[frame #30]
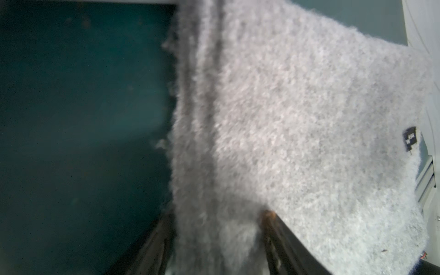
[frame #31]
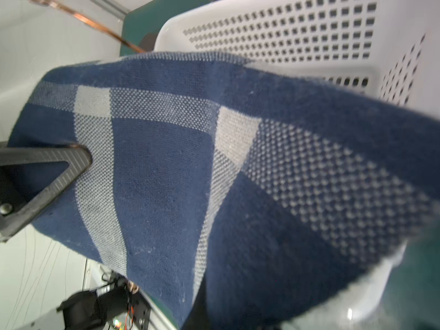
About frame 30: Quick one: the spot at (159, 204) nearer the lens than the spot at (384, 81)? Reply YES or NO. YES.
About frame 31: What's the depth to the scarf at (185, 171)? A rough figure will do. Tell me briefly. 5 inches, roughly.
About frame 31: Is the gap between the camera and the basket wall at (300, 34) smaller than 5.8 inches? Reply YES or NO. NO.
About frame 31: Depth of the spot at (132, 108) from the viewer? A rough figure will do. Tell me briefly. Somewhere near 5 inches.
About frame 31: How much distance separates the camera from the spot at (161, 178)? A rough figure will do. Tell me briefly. Maybe 5 inches.
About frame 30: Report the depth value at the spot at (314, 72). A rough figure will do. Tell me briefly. Depth: 4 inches.
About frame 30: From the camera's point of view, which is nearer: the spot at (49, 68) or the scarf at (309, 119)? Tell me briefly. I'd say the spot at (49, 68).
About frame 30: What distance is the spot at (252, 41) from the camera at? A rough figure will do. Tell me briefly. Approximately 3 inches.
